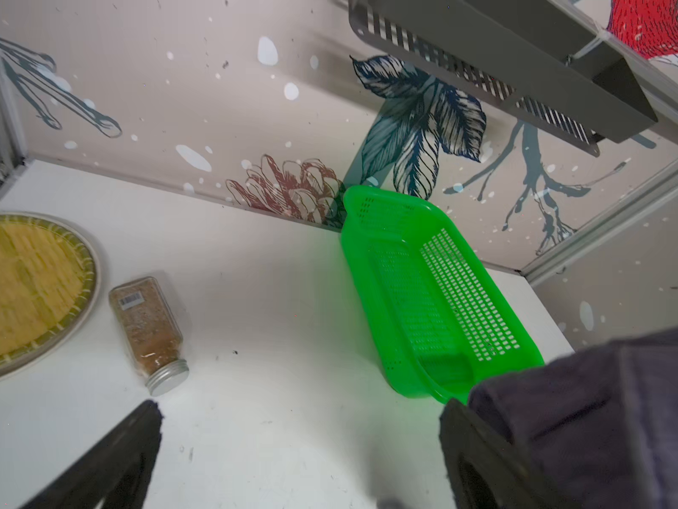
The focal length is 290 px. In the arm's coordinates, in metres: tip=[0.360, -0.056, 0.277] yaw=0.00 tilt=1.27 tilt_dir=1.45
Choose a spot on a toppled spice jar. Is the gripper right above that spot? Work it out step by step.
Toppled spice jar: at (137, 299)
Spot straight below the gripper: (195, 501)
Gap right in the picture ≈ -0.106 m
Gap up in the picture ≈ 0.151 m
Picture right, in the arm's axes = (cos(yaw), sin(yaw)) = (cos(0.00), sin(0.00)) = (1.000, 0.000)
Picture up, in the arm's axes = (-sin(yaw), cos(yaw)) = (0.000, 1.000)
Move = gap right × picture right + gap up × picture up = -0.106 × (1.000, 0.000) + 0.151 × (0.000, 1.000) = (-0.106, 0.151) m
Target = tip + move = (0.360, -0.056) + (-0.106, 0.151) = (0.254, 0.095) m
Distance to move = √((-0.106)² + 0.151²) = 0.184 m
Lined up (within 0.02 m)? 0.184 ≥ 0.02, so no
